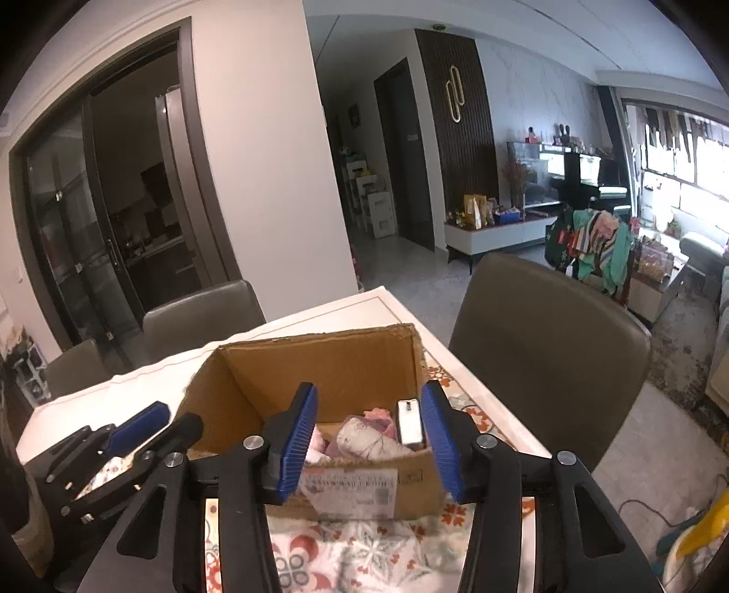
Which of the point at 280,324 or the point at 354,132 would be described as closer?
the point at 280,324

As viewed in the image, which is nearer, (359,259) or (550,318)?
(550,318)

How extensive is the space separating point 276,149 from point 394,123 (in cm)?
220.1

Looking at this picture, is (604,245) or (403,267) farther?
(403,267)

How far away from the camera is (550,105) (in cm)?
204.8

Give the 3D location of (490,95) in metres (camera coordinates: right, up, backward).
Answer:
(1.163, 2.096, -1.894)

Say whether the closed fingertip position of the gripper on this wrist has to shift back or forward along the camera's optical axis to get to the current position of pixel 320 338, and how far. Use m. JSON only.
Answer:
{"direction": "forward", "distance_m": 0.153}

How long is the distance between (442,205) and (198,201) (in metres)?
1.988

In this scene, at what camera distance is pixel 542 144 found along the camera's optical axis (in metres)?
2.163

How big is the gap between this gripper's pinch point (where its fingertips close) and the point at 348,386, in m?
0.189

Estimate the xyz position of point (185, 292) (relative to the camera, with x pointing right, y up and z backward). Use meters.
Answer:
(-2.193, 0.263, -2.843)

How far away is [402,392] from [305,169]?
122.2cm

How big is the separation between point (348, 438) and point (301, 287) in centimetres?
130.7

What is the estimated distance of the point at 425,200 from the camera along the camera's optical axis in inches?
105.51

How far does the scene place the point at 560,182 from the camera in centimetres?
247.0

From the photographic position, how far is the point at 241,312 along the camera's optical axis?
62.4cm

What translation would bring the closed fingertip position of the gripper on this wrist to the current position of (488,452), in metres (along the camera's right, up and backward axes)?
(0.034, -0.005, 0.058)

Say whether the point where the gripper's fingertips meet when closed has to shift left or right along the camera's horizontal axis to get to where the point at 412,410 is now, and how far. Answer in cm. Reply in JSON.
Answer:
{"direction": "right", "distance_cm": 4.2}

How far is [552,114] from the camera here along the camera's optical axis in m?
2.107

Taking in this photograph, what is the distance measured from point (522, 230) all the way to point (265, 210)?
7.011 ft

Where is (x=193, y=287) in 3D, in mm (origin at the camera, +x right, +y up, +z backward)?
(-2069, 325, -2860)

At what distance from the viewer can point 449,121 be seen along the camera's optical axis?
76.15 inches

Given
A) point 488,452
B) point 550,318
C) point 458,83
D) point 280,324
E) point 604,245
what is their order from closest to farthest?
point 488,452
point 550,318
point 280,324
point 604,245
point 458,83

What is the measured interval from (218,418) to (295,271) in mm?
1210

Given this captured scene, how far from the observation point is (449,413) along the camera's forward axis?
0.308 feet

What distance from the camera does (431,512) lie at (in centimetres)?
22.0

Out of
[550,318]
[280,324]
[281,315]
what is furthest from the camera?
[281,315]
